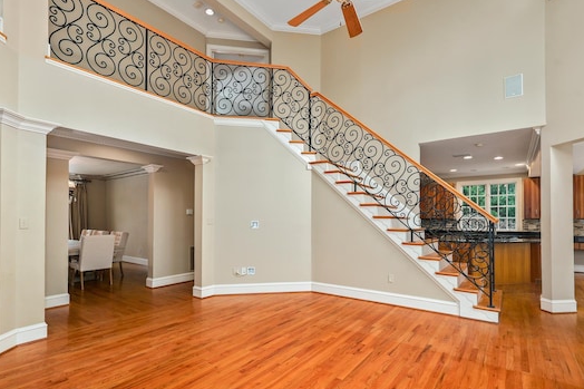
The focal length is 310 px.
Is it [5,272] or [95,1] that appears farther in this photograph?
[95,1]

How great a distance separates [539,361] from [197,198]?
193 inches

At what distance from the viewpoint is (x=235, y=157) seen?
550 centimetres

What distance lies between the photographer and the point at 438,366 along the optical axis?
2848mm

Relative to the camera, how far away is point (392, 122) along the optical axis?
5.93m

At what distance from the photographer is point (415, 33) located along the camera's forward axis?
226 inches

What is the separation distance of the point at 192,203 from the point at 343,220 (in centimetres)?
343

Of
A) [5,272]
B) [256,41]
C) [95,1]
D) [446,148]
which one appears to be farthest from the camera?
[256,41]

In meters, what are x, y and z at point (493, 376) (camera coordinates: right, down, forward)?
(1.74, 1.58, 2.67)

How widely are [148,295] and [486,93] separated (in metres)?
6.53

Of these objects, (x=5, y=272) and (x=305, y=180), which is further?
(x=305, y=180)

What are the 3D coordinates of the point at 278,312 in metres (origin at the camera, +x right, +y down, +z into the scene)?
(-0.20, 1.68, 4.38)

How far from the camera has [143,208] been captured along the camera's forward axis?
8.90m

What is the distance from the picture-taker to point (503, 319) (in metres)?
4.18

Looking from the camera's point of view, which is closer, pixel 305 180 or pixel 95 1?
pixel 95 1

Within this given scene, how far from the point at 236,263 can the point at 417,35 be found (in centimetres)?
527

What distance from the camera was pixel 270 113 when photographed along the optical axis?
657 cm

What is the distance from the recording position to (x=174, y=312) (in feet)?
14.5

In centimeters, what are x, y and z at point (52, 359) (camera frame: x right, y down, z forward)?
(-231, 160, 298)

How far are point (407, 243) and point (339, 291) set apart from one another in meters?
1.44

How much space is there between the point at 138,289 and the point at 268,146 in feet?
11.9

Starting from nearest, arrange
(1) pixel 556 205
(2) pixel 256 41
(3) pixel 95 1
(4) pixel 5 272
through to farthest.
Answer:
(4) pixel 5 272 → (3) pixel 95 1 → (1) pixel 556 205 → (2) pixel 256 41

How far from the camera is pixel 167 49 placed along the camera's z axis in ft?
19.6
